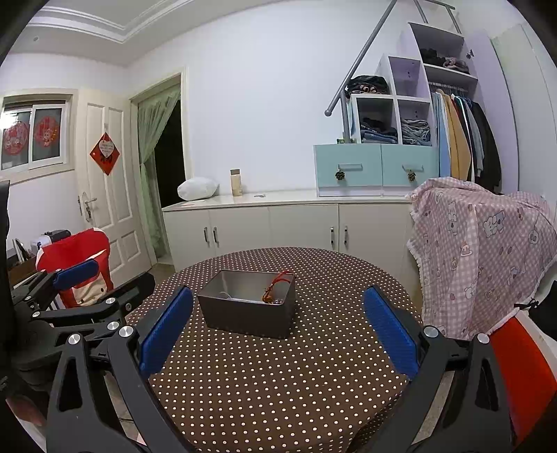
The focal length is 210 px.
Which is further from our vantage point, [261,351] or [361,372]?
[261,351]

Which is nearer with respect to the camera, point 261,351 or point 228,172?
point 261,351

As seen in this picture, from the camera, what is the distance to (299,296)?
1.321 ft

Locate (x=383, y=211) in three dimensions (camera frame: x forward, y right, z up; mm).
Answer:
(1005, 533, 81)

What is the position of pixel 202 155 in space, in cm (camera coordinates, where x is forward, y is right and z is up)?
(164.8, -63.0, 59.6)

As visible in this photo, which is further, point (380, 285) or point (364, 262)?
point (364, 262)

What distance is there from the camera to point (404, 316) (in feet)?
0.26

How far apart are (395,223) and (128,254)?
2.28 m

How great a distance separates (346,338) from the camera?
10.84 inches

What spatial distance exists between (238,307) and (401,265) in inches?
41.95

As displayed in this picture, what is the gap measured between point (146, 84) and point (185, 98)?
0.67 metres

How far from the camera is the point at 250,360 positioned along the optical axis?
0.25 meters

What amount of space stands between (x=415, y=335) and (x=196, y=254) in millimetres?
1413

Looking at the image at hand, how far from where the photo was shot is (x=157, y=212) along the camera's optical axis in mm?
2344

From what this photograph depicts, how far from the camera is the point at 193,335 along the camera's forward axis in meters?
0.30

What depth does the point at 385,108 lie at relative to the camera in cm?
107.6

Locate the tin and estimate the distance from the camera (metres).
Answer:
(249, 317), 0.292 metres

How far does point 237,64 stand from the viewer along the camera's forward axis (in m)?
1.37
